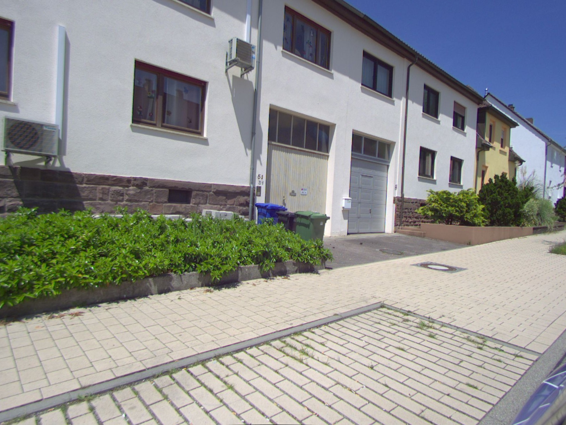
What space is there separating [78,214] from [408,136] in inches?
517

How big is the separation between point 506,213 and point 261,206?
13022mm

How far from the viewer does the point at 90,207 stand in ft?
18.9

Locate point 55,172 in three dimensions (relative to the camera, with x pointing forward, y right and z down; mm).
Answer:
(6302, -4176, -703)

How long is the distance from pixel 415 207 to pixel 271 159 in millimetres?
8270

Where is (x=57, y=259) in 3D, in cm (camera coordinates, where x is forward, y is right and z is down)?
(413, -271, 54)

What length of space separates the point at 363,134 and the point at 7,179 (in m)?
10.9

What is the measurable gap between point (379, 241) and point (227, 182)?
18.4ft

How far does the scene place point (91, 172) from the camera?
22.3ft

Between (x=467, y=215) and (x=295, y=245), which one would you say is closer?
(x=295, y=245)

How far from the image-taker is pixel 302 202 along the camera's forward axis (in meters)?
11.3

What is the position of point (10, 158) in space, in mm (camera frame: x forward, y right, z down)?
(5916, -4707, -899)

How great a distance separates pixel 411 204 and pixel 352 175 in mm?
3877

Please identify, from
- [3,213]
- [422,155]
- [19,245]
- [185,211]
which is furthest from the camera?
[422,155]

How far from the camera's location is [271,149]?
33.8ft

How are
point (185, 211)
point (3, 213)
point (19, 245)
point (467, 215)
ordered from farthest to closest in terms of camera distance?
point (467, 215) → point (185, 211) → point (3, 213) → point (19, 245)

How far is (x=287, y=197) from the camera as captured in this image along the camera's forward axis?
1088 cm

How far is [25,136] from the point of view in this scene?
5676mm

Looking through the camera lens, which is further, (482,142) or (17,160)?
(482,142)

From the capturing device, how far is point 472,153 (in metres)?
19.8

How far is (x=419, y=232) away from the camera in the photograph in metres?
14.1

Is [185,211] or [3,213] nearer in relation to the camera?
[3,213]

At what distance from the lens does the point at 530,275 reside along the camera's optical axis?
7783 mm
